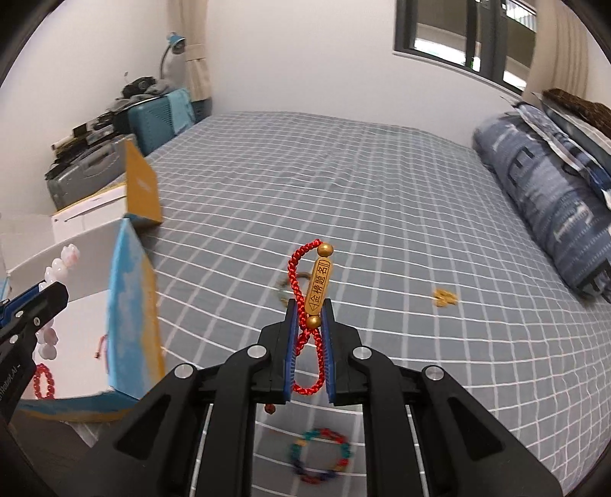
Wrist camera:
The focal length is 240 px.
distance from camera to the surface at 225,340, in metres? 0.264 metres
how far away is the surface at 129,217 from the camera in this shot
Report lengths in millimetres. 258 millimetres
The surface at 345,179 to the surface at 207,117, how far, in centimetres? 95.6 centimetres
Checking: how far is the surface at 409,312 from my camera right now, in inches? 12.1 inches
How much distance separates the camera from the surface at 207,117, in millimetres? 1063 millimetres
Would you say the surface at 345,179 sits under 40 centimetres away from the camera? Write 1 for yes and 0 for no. 0
